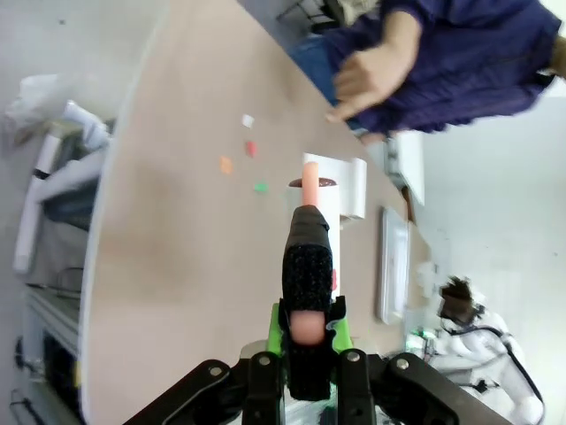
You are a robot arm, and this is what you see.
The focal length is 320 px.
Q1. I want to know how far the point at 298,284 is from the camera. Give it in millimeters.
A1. 114 mm

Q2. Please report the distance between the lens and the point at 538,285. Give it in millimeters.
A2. 2720 mm

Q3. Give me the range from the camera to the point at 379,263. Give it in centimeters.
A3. 91.6 cm

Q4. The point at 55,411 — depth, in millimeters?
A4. 543 mm

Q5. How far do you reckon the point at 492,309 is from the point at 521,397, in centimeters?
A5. 277.7 cm

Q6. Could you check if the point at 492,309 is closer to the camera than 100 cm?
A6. no

